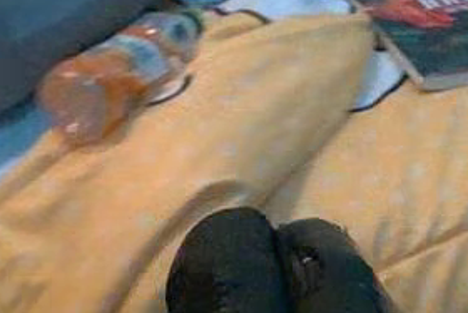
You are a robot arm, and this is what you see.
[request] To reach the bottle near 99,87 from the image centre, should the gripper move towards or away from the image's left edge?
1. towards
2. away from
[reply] 1
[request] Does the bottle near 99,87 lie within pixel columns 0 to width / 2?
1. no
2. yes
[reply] 2
